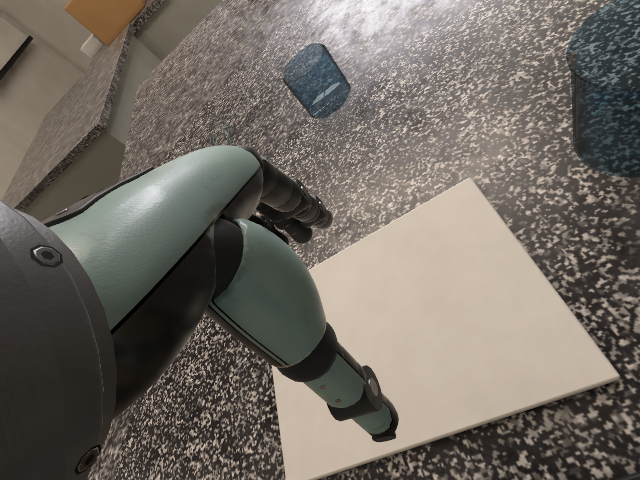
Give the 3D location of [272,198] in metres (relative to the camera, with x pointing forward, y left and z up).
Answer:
(0.156, 0.022, 0.019)

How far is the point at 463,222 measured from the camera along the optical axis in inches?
15.93

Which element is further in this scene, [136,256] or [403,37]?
[403,37]

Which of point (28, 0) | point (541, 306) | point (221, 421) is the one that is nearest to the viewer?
point (541, 306)

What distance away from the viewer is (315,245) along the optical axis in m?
0.529

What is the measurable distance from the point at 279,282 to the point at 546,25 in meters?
0.584

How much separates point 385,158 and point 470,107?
134 millimetres

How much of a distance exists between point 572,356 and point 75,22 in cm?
540.2

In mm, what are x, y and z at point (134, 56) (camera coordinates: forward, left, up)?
(2463, 1325, 1311)

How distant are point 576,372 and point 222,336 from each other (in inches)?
18.03

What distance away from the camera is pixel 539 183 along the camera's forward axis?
38.2cm

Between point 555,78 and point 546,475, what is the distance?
43.3 centimetres

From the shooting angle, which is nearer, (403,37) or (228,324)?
(228,324)

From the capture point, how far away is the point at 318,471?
36.9 cm

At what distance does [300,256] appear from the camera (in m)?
0.536

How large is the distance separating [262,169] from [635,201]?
0.369 m

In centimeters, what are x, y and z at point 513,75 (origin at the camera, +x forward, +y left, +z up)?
(46.6, -26.1, 22.2)

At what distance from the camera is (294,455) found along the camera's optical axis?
1.287 feet

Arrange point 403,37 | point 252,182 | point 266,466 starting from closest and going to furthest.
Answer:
point 252,182 → point 266,466 → point 403,37

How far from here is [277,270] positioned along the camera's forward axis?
0.093 metres

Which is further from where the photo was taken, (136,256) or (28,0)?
(28,0)

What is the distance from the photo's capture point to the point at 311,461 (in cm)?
37.8

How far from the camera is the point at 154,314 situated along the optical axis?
0.063 meters
